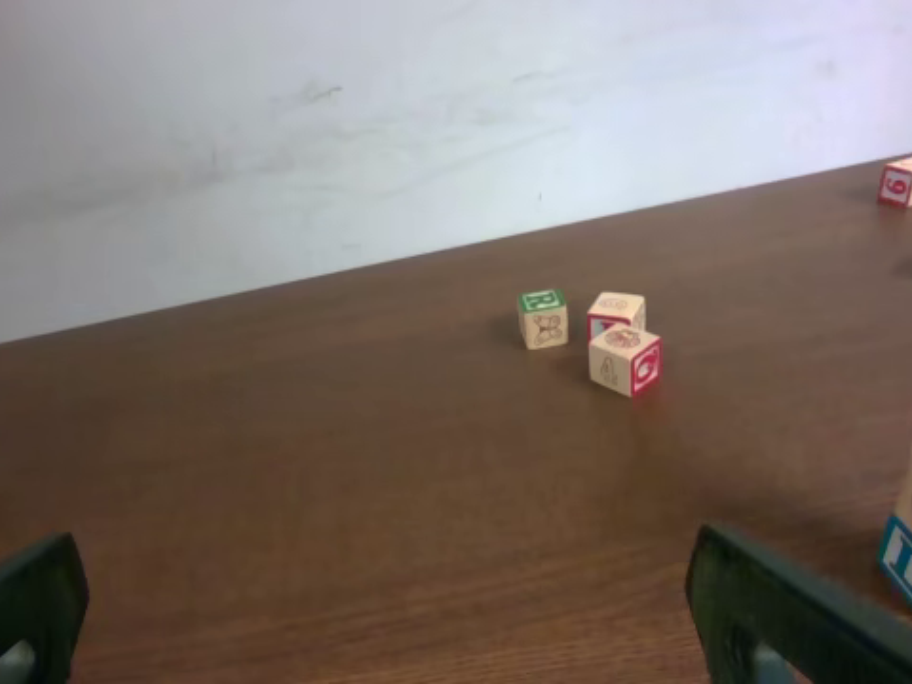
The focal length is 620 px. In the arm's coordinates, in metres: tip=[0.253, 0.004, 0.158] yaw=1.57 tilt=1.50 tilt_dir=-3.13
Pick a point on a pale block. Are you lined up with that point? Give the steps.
Pale block: pixel (624, 350)
Where the gripper would land if it went straight down: below the picture
Error right in the picture ≈ 0.113 m
Error up in the picture ≈ 0.248 m
Picture right, in the arm's axes = (cos(yaw), sin(yaw)) = (cos(1.57), sin(1.57)) = (0.001, 1.000)
Picture up, in the arm's axes = (-sin(yaw), cos(yaw)) = (-1.000, 0.001)
Move = error right × picture right + error up × picture up = 0.113 × (0.001, 1.000) + 0.248 × (-1.000, 0.001) = (-0.248, 0.113) m
New position = tip + move = (0.253, 0.004) + (-0.248, 0.113) = (0.005, 0.117) m
Length of the move = √((-0.248)² + 0.113²) = 0.273 m
Lined up (within 0.02 m)? 0.273 ≥ 0.02, so no
